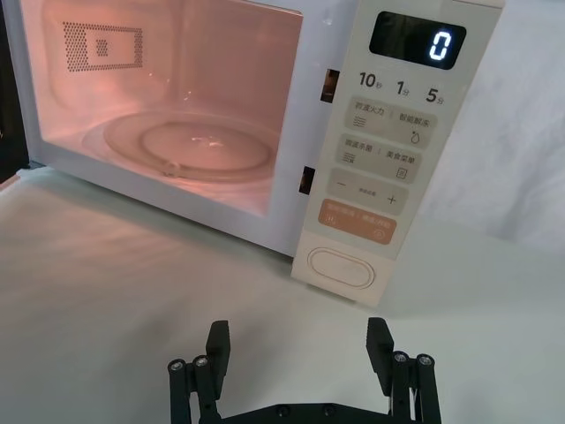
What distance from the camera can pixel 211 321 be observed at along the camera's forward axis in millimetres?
272

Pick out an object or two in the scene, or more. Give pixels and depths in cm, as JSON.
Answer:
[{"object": "orange key", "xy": [357, 223], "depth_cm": 27.4}, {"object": "button", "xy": [340, 268], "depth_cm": 29.6}]

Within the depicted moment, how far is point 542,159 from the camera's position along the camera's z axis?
522mm

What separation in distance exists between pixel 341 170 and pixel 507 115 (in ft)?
1.284

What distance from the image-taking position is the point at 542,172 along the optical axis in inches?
20.89

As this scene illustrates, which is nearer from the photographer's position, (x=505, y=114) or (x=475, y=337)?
(x=475, y=337)

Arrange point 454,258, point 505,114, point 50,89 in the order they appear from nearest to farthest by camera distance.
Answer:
1. point 50,89
2. point 454,258
3. point 505,114

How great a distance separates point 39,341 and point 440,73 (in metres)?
0.312

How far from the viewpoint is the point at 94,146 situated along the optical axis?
39.1 centimetres

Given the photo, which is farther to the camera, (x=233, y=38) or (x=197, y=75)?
(x=197, y=75)

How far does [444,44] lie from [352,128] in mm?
74

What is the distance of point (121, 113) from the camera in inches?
19.15

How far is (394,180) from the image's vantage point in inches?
9.87

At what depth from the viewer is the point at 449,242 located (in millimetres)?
475

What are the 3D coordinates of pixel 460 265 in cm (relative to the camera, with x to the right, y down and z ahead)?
(21.6, 5.9, 42.6)

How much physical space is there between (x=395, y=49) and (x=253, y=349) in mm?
227

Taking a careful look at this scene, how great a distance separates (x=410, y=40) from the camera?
0.213 metres

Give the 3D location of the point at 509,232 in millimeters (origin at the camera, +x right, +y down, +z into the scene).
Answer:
(377, 25, 578)
